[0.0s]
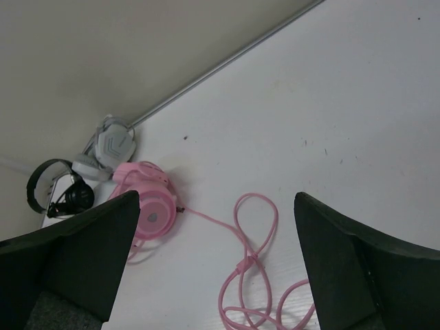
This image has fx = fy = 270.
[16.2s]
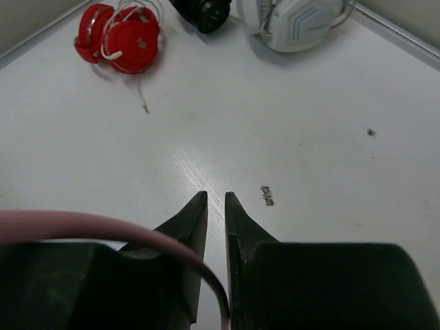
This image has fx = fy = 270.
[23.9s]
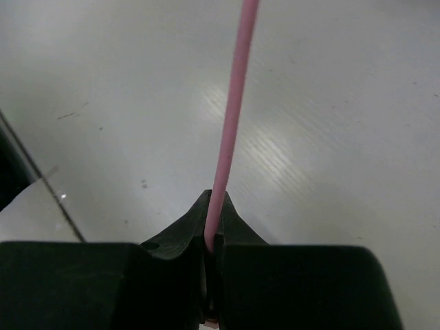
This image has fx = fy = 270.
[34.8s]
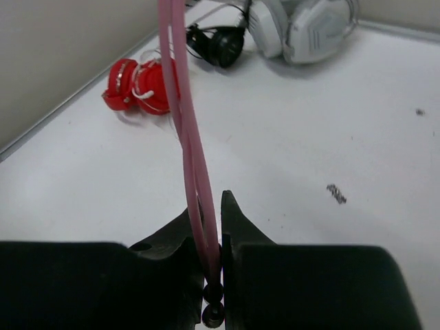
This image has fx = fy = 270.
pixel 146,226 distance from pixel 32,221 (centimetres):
21
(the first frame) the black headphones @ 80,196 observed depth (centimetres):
66
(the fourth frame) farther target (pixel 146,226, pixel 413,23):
pixel 413,23
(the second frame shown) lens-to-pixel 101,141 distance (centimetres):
43
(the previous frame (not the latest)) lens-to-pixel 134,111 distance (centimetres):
27
